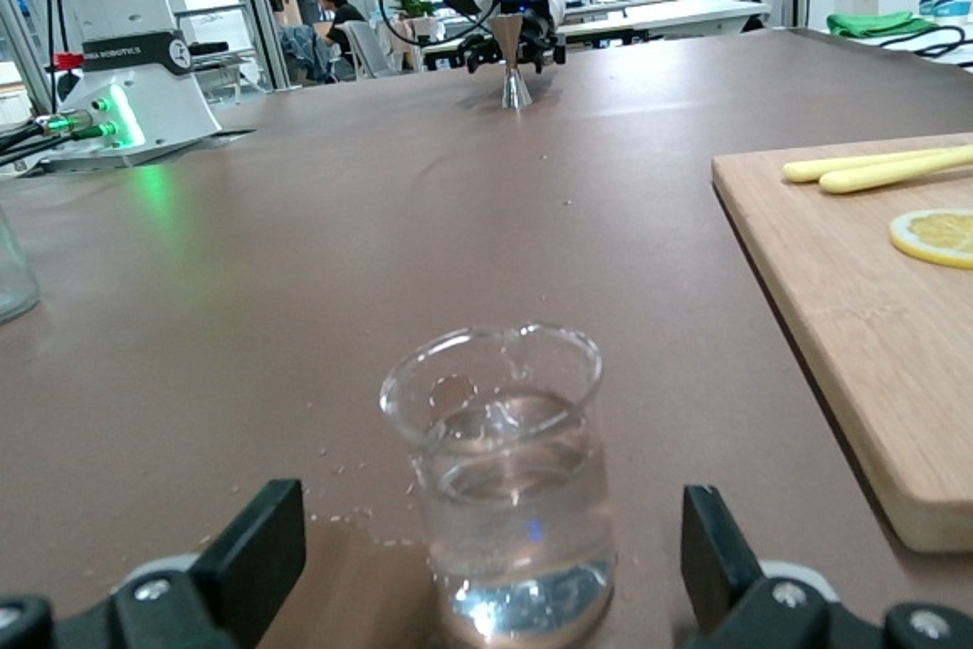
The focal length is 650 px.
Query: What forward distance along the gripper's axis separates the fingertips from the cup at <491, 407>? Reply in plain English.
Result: Projected onto the approach axis, the distance from the fingertips to the cup at <491, 407> comes to 66 mm.
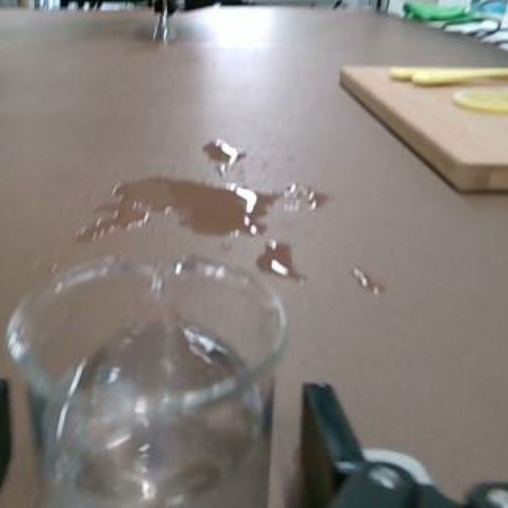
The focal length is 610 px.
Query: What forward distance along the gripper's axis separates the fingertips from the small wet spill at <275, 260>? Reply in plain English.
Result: Projected onto the approach axis, the distance from the fingertips to the small wet spill at <275, 260> comes to 99 mm.
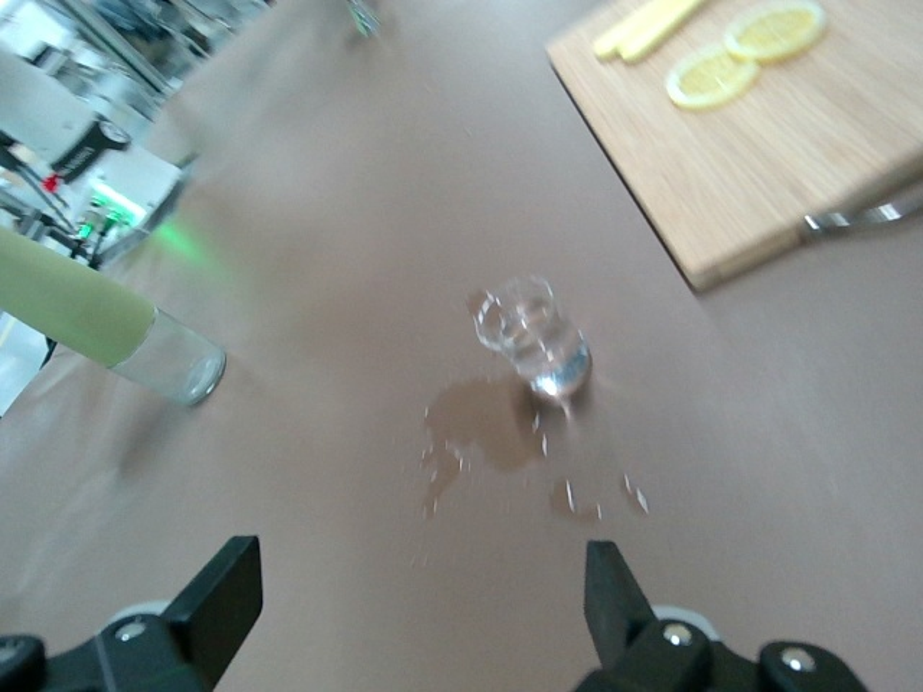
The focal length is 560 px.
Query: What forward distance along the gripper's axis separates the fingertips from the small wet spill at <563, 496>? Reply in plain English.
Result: Projected onto the approach axis, the distance from the fingertips to the small wet spill at <563, 496> comes to 133 mm.
